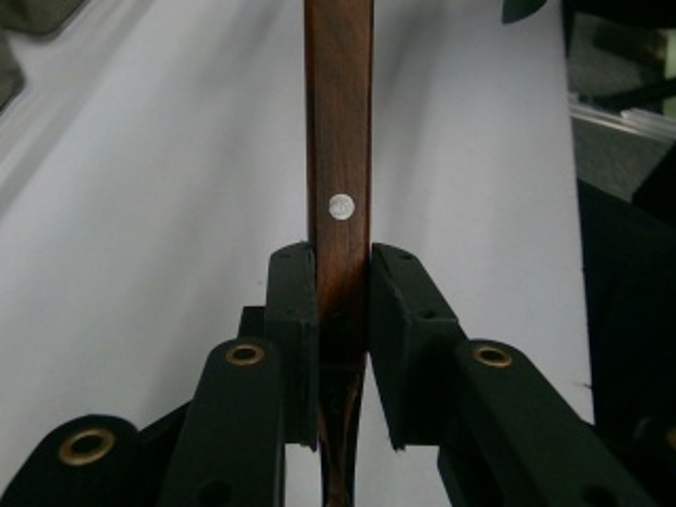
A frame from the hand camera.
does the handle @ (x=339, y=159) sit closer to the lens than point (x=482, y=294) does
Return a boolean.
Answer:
True
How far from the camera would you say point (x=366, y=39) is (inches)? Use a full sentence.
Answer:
The distance from the camera to point (x=366, y=39) is 3.6 inches.
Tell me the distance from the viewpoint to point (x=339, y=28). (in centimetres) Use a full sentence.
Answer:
From the viewpoint of this photo, point (x=339, y=28) is 9.0 centimetres away.
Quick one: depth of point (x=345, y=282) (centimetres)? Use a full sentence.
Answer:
Looking through the camera, point (x=345, y=282) is about 9.3 centimetres away.
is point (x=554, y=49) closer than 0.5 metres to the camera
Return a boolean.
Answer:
True
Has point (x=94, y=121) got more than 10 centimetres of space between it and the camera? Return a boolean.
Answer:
True
